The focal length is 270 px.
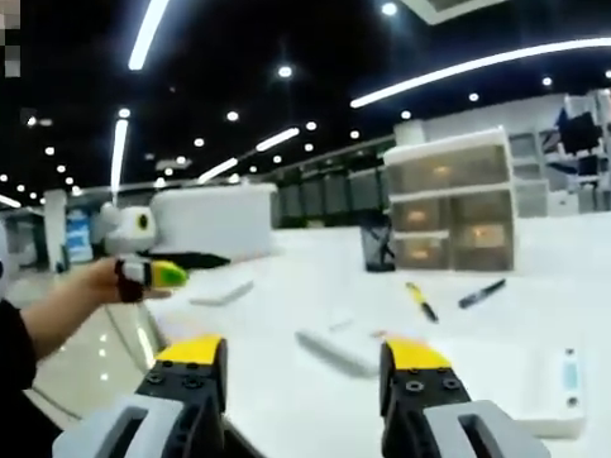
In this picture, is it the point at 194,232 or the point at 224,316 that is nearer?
the point at 224,316

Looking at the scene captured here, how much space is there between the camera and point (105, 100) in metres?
2.69

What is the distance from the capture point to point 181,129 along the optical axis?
14.236 feet

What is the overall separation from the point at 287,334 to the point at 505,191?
1.204 feet

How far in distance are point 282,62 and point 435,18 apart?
1.99 metres

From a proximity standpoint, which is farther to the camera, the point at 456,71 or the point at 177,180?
the point at 177,180

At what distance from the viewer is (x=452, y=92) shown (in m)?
3.90

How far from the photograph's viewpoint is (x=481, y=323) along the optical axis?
23.0 cm

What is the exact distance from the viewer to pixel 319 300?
40.9 cm

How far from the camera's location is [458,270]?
394 millimetres

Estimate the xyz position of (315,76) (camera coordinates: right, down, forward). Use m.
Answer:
(0.140, -2.156, 3.367)

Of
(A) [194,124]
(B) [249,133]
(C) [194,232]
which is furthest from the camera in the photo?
(B) [249,133]

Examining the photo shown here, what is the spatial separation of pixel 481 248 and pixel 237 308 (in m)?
0.41

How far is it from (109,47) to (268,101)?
2.68 metres

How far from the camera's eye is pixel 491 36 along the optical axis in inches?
80.18

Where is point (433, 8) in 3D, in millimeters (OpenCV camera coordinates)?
(1082, -1850, 1489)

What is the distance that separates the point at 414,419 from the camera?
0.06m

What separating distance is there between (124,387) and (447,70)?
15.731 ft

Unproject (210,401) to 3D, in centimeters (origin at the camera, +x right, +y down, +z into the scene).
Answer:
(-2.8, 5.1, 6.3)

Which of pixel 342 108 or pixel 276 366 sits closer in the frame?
pixel 276 366

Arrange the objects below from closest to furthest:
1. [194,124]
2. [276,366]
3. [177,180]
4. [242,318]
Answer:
[276,366], [242,318], [194,124], [177,180]

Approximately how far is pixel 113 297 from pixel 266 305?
0.806ft

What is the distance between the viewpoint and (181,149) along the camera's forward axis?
5.08 meters
